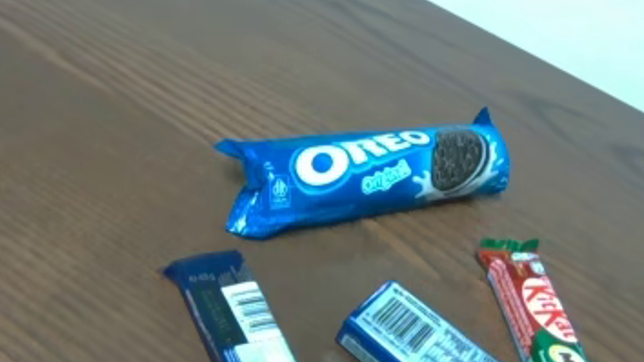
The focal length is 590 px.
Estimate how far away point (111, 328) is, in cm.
24.7
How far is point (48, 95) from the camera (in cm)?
32.9
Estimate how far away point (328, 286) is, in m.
0.297
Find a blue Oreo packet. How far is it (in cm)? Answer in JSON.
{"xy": [339, 177], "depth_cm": 30.0}
